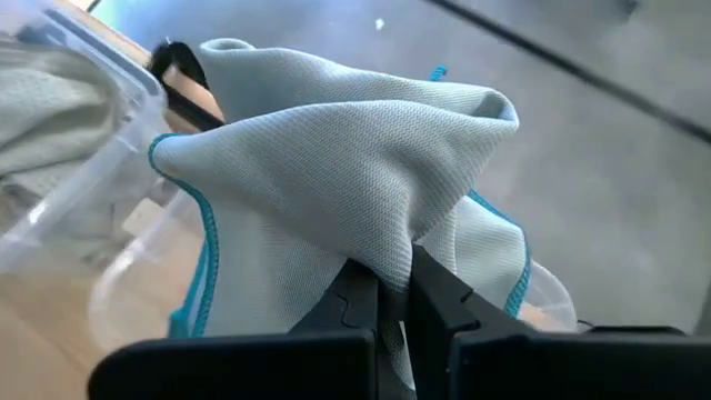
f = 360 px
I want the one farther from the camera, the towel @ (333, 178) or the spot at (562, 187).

The spot at (562, 187)

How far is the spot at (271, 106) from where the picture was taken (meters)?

0.122m

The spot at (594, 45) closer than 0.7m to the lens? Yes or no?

No

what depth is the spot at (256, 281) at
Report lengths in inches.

4.5in

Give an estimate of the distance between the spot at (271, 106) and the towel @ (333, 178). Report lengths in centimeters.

4.7cm

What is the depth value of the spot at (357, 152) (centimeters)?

9.0cm

